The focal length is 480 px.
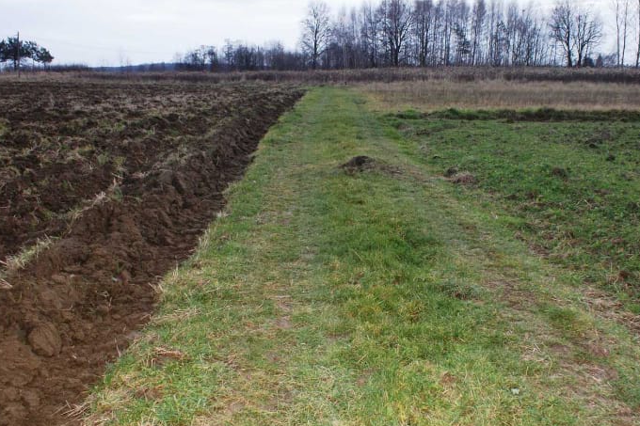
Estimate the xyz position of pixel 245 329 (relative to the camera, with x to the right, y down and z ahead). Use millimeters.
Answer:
(-675, 1058, 4387)

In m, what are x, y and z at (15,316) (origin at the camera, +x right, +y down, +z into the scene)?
(-2.47, 0.84, 4.01)

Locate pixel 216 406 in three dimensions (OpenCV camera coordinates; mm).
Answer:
(-719, 1345, 3353)

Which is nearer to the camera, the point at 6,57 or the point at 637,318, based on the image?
the point at 637,318

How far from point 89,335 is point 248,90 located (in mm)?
35132

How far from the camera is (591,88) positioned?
33.0m

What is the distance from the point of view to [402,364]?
12.4 feet

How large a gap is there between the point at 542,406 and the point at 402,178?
7199 mm

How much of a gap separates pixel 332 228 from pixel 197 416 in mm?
4150

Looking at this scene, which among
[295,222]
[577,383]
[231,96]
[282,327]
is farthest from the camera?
[231,96]

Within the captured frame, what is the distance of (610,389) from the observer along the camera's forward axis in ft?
11.4

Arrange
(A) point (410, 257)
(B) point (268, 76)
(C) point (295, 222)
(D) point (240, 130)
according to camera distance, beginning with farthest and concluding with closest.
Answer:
(B) point (268, 76)
(D) point (240, 130)
(C) point (295, 222)
(A) point (410, 257)

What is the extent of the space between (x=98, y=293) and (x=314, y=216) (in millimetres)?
3722

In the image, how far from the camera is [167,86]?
44.8 m

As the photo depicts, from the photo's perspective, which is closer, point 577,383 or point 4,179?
point 577,383

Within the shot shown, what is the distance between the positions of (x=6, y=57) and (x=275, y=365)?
94179 millimetres

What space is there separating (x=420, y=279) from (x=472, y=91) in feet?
90.6

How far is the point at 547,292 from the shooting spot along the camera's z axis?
5.04 meters

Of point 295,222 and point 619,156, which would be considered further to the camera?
point 619,156

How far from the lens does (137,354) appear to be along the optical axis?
3.98 m

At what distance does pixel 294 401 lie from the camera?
3424 mm

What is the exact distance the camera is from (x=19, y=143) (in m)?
11.8

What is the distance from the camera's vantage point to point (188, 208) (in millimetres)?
8254
